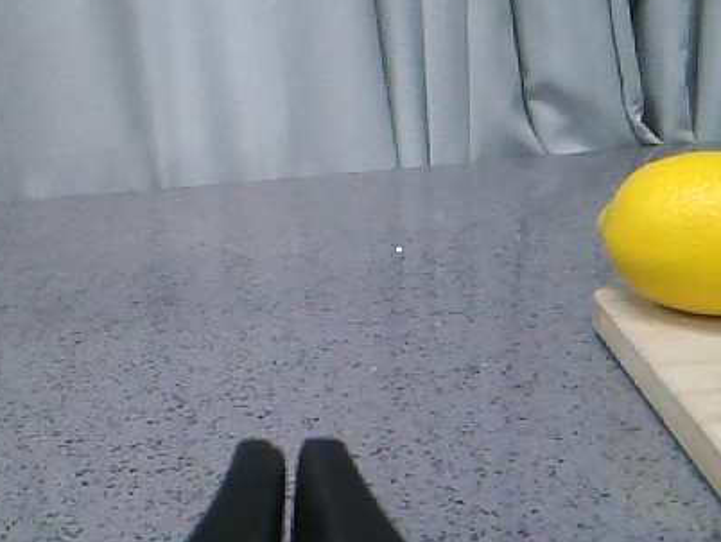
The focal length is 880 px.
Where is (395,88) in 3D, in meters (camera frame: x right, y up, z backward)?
(0.028, 0.146, -0.710)

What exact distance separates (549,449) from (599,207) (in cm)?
29.4

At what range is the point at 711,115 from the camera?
0.716 meters

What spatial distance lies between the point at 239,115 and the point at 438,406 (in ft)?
1.364

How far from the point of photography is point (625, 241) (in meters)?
0.359

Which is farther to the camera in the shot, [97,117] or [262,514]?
[97,117]

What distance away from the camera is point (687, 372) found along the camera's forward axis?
0.326 m

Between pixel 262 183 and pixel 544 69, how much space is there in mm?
238

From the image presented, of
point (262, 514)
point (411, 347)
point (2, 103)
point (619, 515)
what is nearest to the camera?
point (262, 514)

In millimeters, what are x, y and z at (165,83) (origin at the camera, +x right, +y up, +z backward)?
(-156, 150, -696)

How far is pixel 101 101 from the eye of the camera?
688 mm

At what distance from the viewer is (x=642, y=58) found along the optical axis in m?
0.697

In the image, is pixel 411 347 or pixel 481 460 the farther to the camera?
pixel 411 347

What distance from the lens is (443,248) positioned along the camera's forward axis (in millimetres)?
527

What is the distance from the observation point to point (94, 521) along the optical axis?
292 mm

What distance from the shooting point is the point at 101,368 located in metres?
0.402

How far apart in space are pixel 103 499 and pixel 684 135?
22.54 inches

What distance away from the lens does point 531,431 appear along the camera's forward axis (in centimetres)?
33.0

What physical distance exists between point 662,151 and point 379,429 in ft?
1.487

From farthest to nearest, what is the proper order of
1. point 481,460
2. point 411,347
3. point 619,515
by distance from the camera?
point 411,347 → point 481,460 → point 619,515

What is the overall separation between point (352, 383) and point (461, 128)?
382mm

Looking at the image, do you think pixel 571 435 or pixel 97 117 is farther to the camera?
pixel 97 117

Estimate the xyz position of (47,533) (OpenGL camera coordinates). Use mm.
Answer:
(-103, -86, -287)
